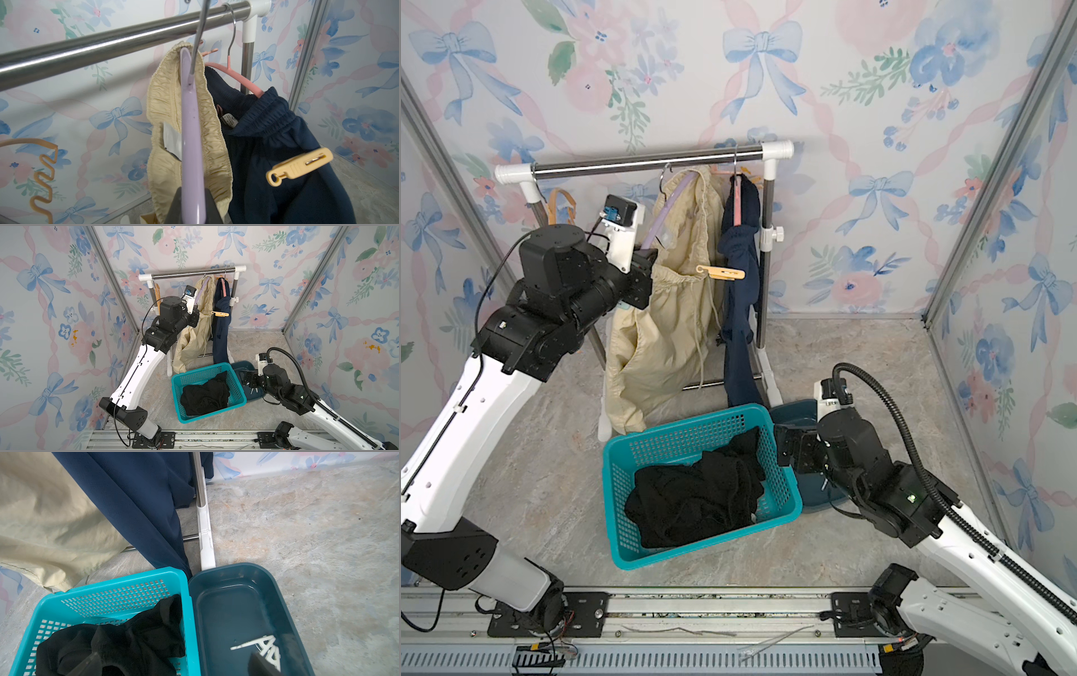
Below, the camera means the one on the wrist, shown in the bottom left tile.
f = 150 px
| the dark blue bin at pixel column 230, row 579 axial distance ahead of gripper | 0.23 m. |
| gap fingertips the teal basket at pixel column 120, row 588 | 0.27 m. |
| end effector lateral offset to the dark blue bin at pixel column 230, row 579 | 0.11 m to the right. |
